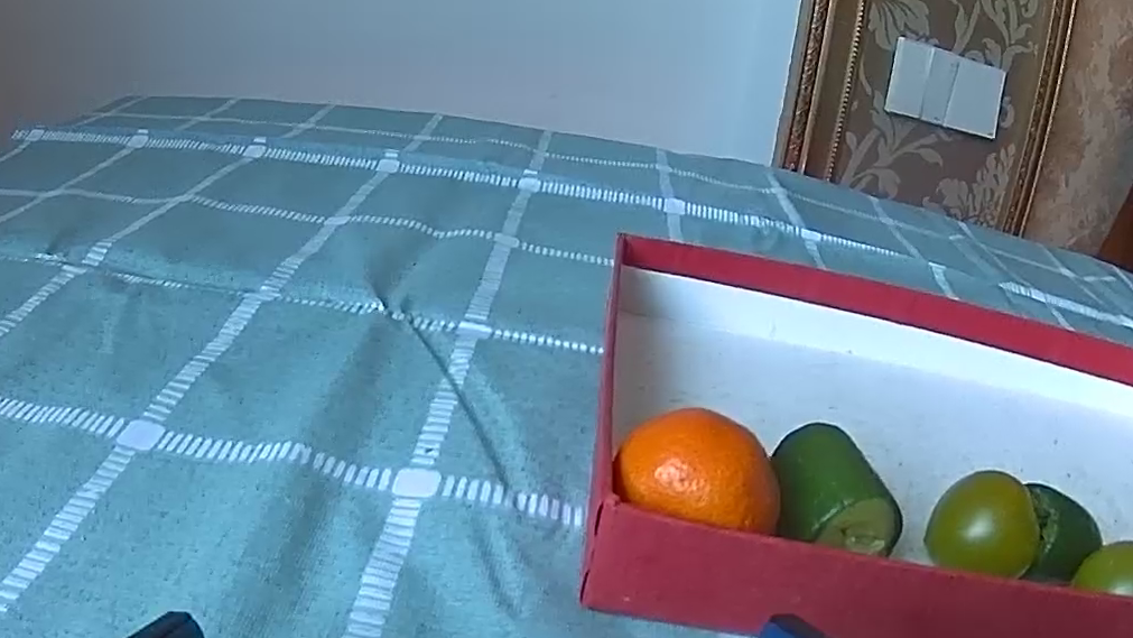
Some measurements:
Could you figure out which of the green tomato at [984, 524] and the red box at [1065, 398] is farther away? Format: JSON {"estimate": "red box"}
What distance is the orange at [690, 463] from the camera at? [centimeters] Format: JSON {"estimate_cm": 18.8}
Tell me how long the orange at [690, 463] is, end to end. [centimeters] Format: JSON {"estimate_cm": 3.9}
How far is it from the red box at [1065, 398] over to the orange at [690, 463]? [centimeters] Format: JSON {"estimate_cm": 26.9}
